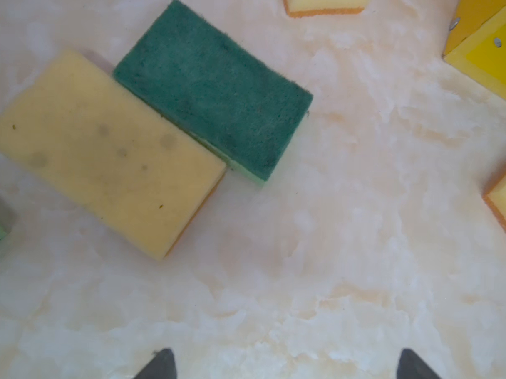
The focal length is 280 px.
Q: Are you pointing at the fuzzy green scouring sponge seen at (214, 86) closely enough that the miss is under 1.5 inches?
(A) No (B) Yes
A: A
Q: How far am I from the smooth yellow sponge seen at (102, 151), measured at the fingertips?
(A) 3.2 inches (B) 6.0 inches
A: B
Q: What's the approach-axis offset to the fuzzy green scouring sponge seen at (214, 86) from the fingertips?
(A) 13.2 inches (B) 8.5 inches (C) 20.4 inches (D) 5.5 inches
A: D
